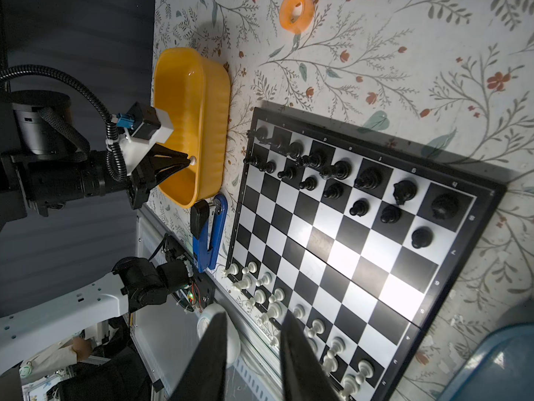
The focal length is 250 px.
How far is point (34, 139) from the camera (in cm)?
27.4
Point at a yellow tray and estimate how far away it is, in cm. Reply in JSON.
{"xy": [191, 79], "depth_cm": 49.4}
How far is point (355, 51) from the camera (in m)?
0.27
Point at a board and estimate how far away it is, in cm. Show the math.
Pixel: (345, 263)
Edges: (239, 192), (441, 304)
Apparent span = √((441 − 239)² + (304 − 192)²) = 231 px
True span ≈ 27.6 cm
Distance = focal length × true span ÷ apparent span = 250 × 27.6 ÷ 231 = 29.9 cm
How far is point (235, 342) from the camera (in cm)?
45.2
